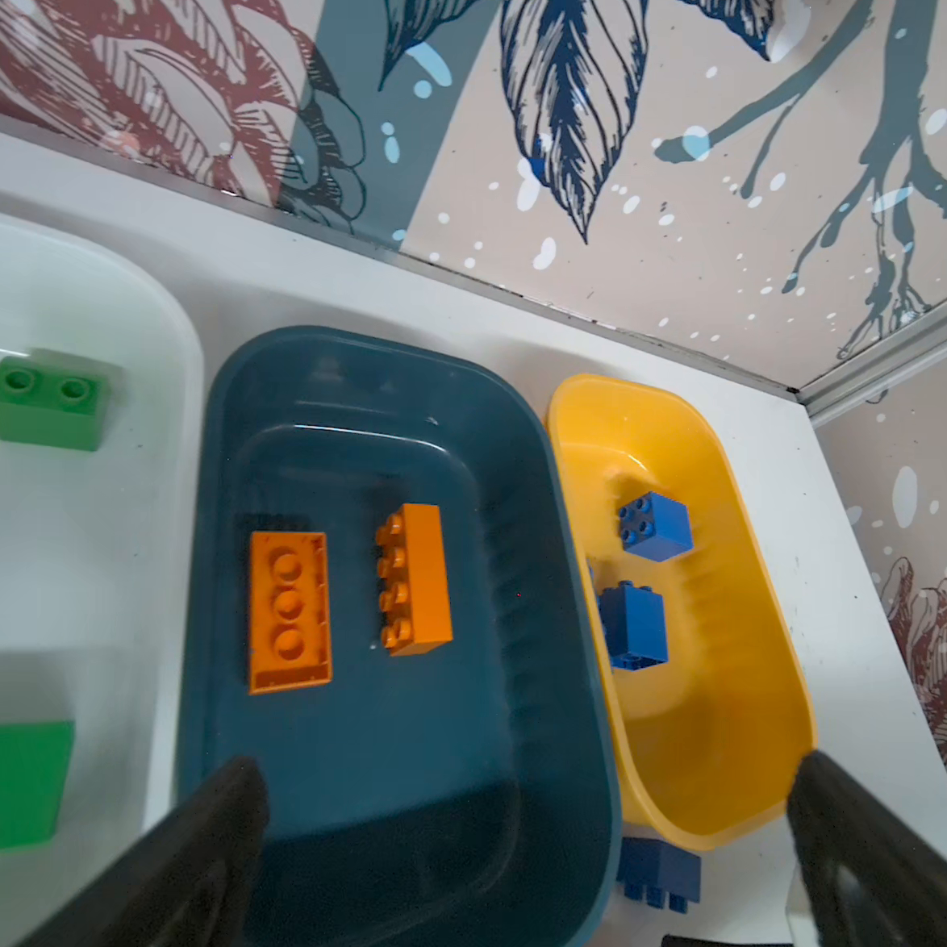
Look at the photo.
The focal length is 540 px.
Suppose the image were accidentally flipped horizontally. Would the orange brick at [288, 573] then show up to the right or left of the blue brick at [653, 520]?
right
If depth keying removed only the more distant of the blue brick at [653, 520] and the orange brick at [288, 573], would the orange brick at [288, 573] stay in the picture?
yes
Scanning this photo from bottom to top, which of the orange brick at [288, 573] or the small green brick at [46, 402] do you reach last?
the small green brick
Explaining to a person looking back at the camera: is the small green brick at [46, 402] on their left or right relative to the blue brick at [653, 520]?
right
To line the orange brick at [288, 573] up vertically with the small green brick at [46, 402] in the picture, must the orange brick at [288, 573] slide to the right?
no
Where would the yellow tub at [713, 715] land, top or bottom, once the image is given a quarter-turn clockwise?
bottom
